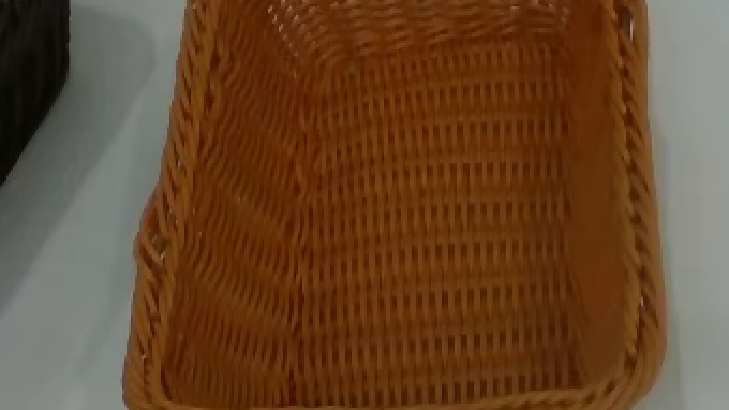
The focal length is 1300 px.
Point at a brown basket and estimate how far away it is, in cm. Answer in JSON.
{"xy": [399, 245], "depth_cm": 59.2}
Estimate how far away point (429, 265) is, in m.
0.584
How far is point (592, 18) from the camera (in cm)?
57.6
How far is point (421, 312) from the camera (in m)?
0.572
